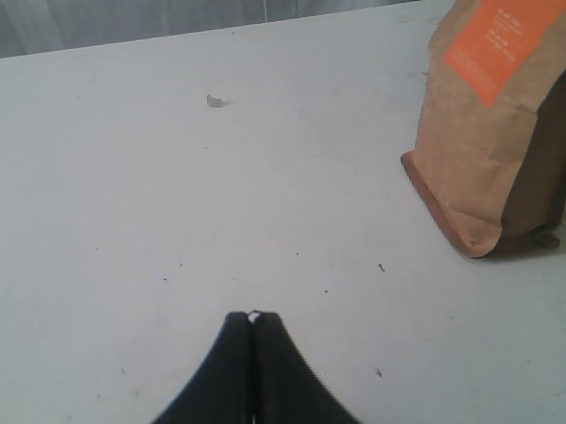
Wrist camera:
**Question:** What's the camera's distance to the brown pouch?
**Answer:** 0.286m

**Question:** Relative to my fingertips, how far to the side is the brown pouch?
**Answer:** 0.137m right

